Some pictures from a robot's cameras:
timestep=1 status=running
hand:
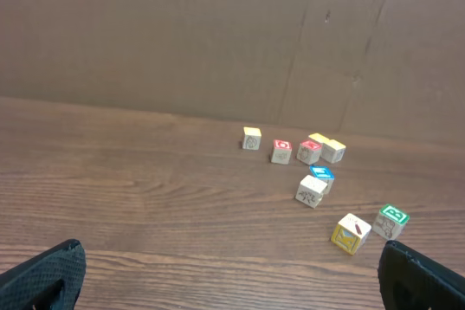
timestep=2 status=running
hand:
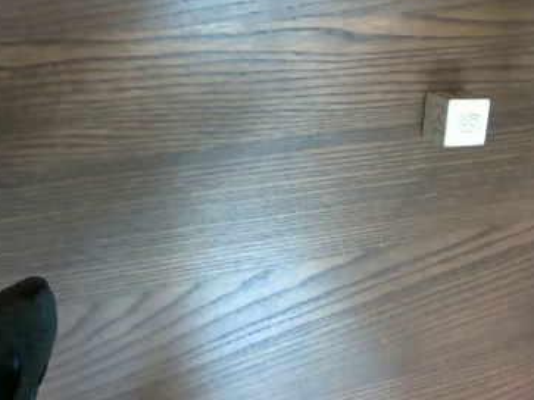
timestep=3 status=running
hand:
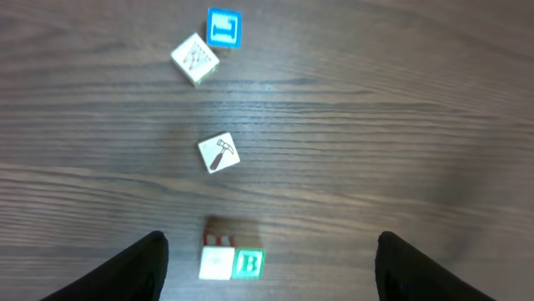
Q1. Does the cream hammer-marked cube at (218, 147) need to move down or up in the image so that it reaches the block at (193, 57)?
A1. Up

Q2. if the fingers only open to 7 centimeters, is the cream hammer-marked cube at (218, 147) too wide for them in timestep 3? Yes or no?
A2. No

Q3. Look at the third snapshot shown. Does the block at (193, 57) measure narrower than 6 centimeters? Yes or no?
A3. Yes

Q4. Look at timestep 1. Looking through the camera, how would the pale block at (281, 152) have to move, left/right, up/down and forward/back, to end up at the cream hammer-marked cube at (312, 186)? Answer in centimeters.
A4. 2.5 centimeters to the right, then 4.7 centimeters down, then 8.9 centimeters back

